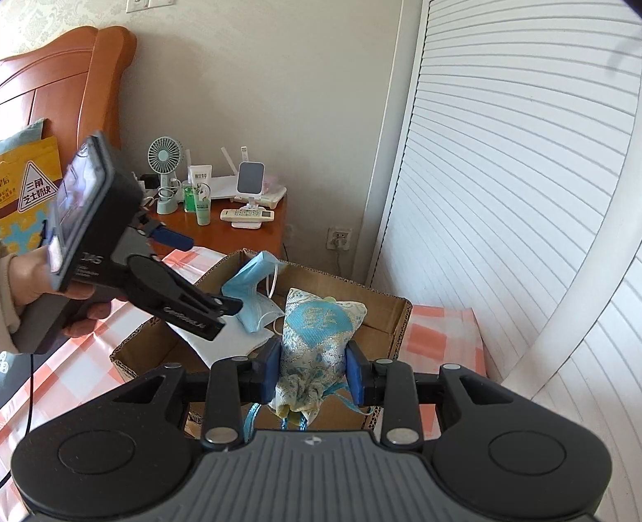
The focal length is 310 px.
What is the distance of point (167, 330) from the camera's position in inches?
12.42

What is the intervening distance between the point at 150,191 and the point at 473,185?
82.1cm

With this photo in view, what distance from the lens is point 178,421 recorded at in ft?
0.231

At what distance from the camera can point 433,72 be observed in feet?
2.043

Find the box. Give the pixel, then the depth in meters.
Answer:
(381,322), 0.399 meters

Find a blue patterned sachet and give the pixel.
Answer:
(318,330)

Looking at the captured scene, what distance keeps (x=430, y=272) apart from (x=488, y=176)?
27.3cm

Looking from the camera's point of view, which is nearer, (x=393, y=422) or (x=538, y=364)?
(x=393, y=422)

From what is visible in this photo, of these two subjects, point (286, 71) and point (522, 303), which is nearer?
point (522, 303)

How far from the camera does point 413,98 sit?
755mm

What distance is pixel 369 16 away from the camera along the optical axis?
66.8cm

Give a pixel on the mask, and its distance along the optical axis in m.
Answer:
(253, 290), 0.426 m

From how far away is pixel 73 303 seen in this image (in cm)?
16.4

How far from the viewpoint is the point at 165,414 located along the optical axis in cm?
6.3

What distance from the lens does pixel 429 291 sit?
25.54 inches

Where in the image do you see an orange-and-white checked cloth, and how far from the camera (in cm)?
(439, 327), 43.1 cm

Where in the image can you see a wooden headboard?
(76, 83)

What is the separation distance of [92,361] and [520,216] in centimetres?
61.3

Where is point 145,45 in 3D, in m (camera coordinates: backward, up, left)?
(-0.642, 0.656, 0.518)

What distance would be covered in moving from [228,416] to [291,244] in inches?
40.74

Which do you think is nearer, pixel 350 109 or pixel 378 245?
pixel 350 109

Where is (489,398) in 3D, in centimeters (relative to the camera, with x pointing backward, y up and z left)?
(-7.7, -4.1, -5.2)
